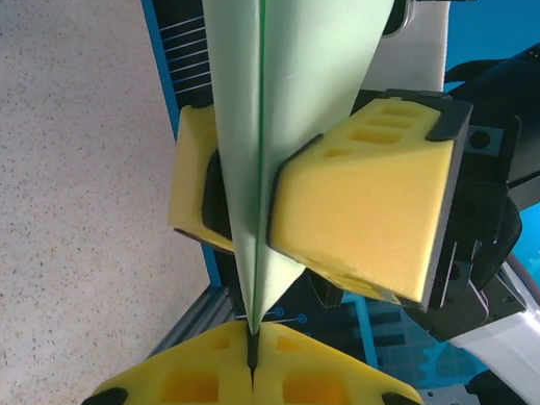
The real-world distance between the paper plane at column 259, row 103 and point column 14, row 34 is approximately 386 millimeters.
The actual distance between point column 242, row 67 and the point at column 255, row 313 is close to 48 millimeters.
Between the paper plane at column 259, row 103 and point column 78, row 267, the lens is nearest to the paper plane at column 259, row 103.
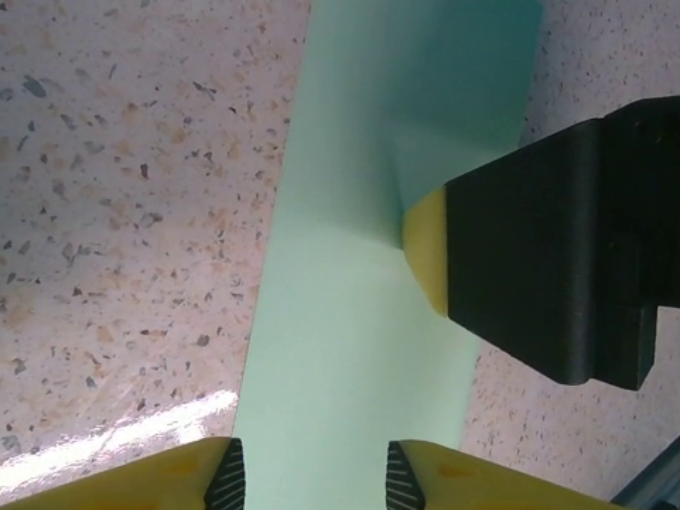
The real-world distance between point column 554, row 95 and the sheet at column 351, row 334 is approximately 148 millimeters.
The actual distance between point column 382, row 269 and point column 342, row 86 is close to 63 millimeters.
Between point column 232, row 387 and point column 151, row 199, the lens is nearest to point column 151, row 199.
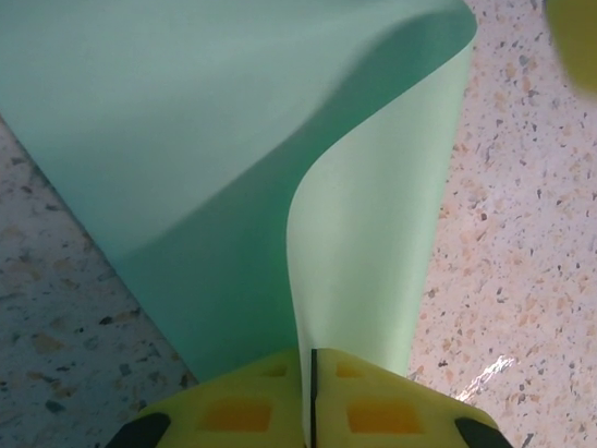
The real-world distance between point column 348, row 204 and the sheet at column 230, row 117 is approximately 32 millimeters.
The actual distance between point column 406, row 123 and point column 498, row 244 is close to 45 millimeters.
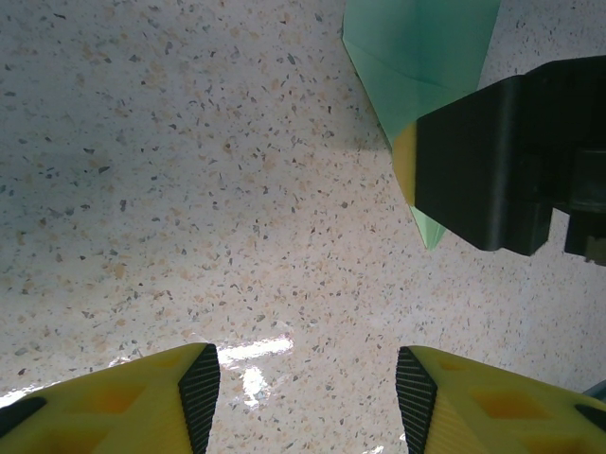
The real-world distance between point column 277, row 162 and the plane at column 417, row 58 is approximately 110 millimeters.
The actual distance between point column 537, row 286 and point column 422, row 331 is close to 145 millimeters.
